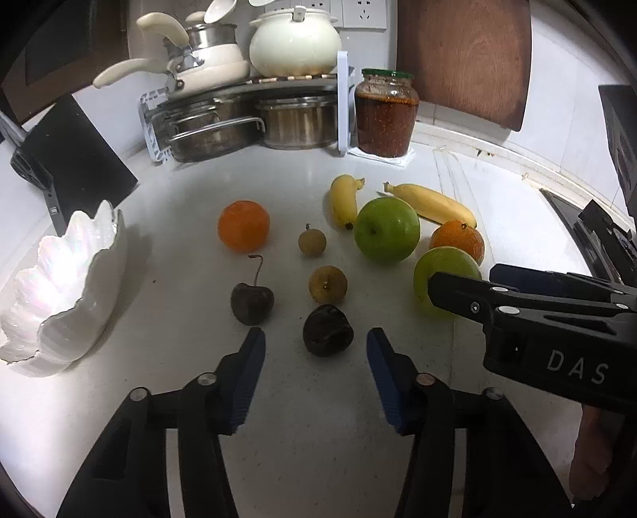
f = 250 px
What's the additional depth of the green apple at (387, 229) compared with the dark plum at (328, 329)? ~0.031 m
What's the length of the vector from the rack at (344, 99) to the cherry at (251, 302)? ~0.295 m
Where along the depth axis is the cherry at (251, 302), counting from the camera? ~0.147 m
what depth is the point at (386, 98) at ~0.277 m
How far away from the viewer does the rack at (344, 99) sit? ~0.276 m
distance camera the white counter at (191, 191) ~0.306 m
